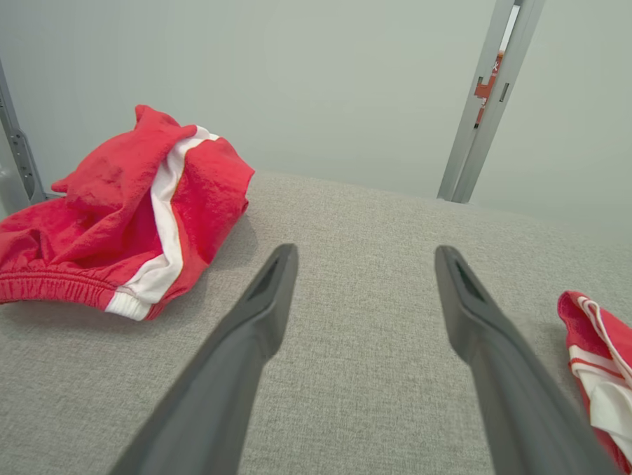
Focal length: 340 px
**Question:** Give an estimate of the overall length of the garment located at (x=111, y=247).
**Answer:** 0.160m

